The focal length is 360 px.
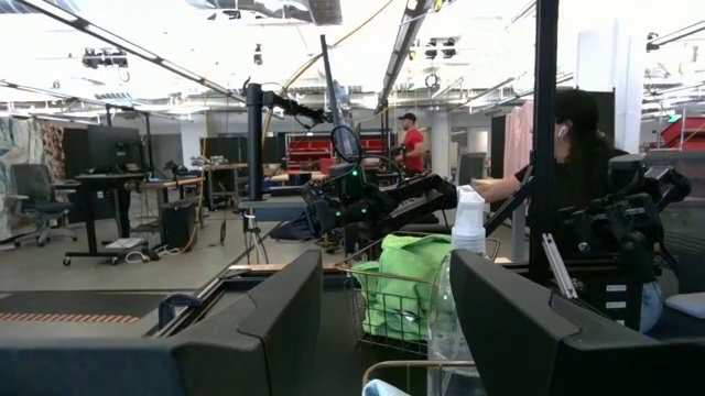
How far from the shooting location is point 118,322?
2.665 m

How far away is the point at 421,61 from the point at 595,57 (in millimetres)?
2483

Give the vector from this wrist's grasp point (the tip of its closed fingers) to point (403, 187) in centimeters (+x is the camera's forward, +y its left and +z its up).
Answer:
(73.3, -10.3, 5.2)

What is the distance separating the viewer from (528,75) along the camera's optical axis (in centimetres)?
526.3

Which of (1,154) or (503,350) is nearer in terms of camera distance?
(503,350)

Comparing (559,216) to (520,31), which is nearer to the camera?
(559,216)

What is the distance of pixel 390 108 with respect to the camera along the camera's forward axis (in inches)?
223.43

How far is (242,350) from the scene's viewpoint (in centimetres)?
5.2

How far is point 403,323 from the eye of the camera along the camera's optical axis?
538 millimetres

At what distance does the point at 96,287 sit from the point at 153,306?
92.2 cm

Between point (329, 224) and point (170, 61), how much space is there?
5532 mm

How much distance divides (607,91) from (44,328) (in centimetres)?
520.5

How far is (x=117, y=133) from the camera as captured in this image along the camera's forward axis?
4154 mm

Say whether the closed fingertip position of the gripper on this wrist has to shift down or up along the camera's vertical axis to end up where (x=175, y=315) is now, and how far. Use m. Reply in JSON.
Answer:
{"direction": "down", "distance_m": 0.198}

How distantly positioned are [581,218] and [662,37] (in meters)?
5.495

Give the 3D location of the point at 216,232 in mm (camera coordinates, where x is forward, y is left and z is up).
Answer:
(5371, 2097, -469)

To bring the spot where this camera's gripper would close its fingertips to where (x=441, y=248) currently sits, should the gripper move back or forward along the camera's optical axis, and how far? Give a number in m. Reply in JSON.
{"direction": "forward", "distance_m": 0.430}

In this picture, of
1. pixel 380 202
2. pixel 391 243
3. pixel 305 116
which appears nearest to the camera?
pixel 391 243

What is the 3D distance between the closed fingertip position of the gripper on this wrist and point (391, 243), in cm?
41.5

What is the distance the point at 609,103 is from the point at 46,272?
609.2 cm

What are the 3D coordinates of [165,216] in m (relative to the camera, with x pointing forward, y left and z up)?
(4.697, 2.510, -0.193)

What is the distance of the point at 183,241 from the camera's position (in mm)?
4718

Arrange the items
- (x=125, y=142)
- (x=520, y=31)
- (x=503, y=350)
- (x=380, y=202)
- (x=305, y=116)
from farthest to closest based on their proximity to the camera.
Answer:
1. (x=520, y=31)
2. (x=125, y=142)
3. (x=305, y=116)
4. (x=380, y=202)
5. (x=503, y=350)

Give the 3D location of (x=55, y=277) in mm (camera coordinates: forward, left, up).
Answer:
(3651, 3102, -789)

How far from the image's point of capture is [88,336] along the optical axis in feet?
8.063

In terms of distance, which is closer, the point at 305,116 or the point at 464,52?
the point at 305,116

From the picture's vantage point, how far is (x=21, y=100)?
17.787 ft
